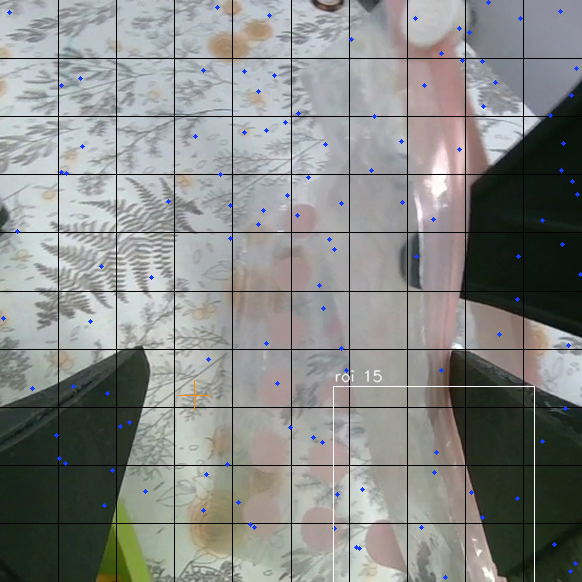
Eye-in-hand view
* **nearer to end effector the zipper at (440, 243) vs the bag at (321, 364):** the zipper
